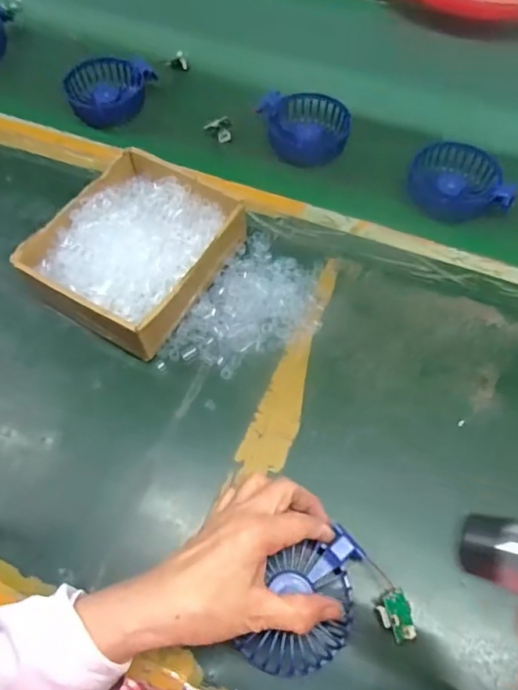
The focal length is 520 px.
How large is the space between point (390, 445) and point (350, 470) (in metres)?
0.04

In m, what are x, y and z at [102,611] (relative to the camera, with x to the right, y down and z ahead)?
(-0.093, 0.158, 0.300)

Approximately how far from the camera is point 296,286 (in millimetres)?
474

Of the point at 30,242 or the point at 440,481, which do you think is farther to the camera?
the point at 30,242

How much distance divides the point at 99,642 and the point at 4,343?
0.29 meters

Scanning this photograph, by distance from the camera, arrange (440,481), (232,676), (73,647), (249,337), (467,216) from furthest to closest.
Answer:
(467,216) → (249,337) → (440,481) → (232,676) → (73,647)

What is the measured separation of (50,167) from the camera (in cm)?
55.1

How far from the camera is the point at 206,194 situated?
485 mm

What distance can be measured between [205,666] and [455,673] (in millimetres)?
167

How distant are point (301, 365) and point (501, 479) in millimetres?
181

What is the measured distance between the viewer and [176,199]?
483mm

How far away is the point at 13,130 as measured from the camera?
576mm

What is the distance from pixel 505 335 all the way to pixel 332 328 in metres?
0.15

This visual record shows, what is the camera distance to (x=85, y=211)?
0.47 m

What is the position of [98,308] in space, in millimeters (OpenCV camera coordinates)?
(-131, -29, 423)

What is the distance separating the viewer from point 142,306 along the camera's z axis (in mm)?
423

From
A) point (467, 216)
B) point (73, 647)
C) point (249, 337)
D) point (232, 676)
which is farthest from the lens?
point (467, 216)

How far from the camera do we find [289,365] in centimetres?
44.5

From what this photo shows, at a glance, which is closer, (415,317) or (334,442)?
(334,442)

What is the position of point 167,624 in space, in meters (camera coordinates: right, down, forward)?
(-0.053, 0.161, 0.291)

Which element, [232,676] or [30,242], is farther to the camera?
[30,242]

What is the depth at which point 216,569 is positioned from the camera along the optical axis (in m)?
0.30

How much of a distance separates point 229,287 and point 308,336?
8.3cm
